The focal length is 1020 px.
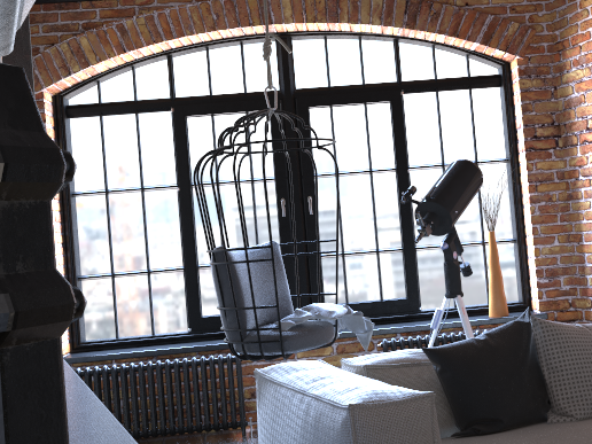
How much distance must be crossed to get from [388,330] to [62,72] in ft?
8.19

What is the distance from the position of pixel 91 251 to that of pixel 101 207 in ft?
6.24

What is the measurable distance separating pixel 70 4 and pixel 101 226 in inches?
1489

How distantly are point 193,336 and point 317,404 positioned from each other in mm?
3461

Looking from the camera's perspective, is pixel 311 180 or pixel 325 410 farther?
pixel 311 180

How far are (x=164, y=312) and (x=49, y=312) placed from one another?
144 ft

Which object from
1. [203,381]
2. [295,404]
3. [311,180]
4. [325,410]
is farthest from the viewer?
[311,180]

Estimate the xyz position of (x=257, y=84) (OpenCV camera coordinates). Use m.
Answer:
(-1.64, -5.96, 44.23)

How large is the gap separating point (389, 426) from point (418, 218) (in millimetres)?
2531

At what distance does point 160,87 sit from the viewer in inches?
1730

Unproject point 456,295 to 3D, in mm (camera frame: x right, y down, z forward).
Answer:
(853, 392, 5388)

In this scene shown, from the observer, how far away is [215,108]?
21.4 ft

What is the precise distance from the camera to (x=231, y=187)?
145 feet

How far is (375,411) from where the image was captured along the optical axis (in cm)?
279

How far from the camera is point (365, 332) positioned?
5057mm

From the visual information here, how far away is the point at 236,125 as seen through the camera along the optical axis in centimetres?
473

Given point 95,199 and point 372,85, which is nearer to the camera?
point 372,85

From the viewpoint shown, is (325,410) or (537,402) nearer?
(325,410)

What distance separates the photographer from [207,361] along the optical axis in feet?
19.7

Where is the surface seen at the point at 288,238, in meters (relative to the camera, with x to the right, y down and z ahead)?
(-0.04, 0.10, 6.50)

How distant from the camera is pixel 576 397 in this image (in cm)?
347

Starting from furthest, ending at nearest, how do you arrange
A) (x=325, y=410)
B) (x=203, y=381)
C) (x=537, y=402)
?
(x=203, y=381) → (x=537, y=402) → (x=325, y=410)

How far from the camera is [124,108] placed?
21.4ft
